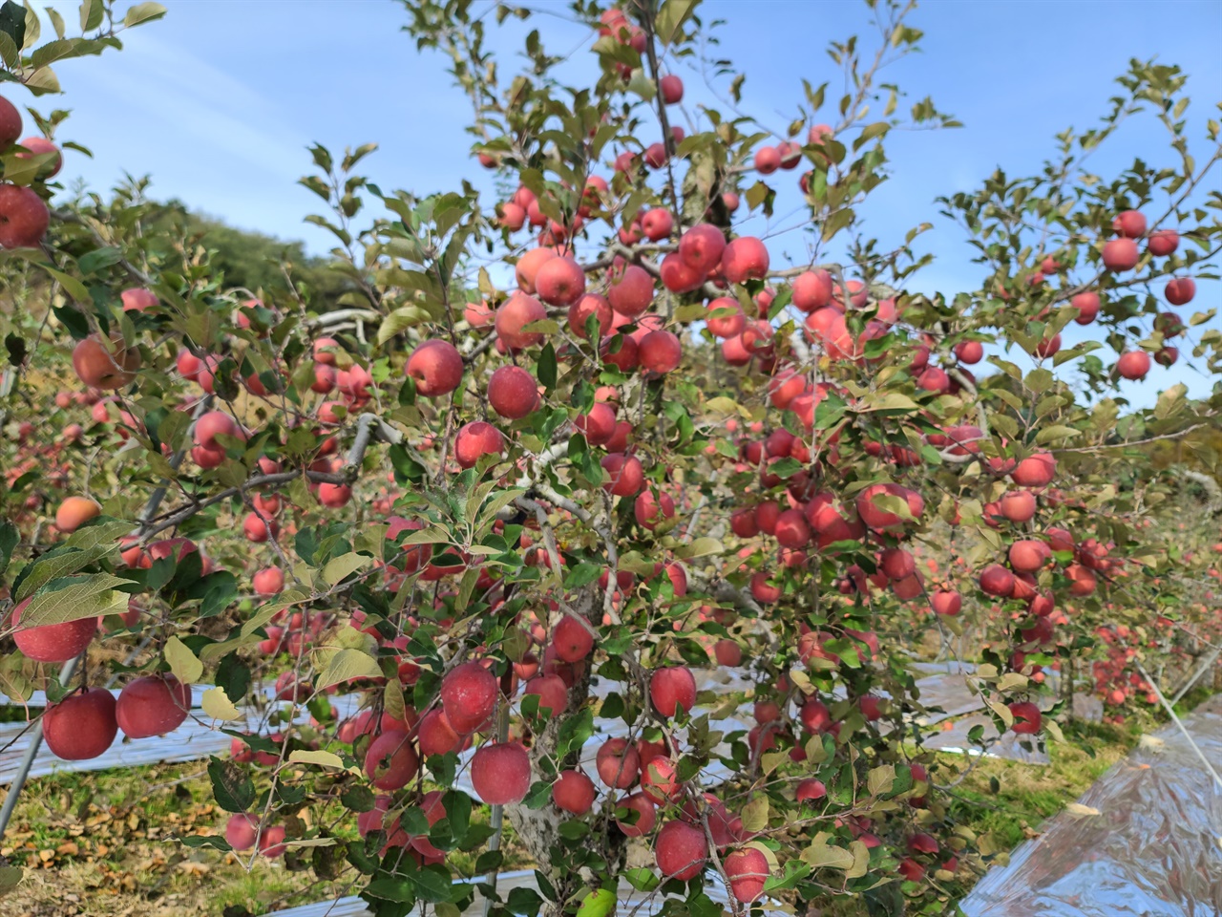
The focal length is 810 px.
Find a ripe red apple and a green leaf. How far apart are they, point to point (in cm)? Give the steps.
Ripe red apple: at (52, 637), depth ~ 88.7 cm
Green leaf: at (74, 599), depth ~ 73.3 cm
Difference in the image plane ~ 14.3 cm
Depth difference = 88.7 - 73.3 = 15.4 cm
Straight-line distance = sqrt(difference in the image plane**2 + depth difference**2) = sqrt(14.3**2 + 15.4**2) = 21.0 cm
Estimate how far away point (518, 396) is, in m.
1.287
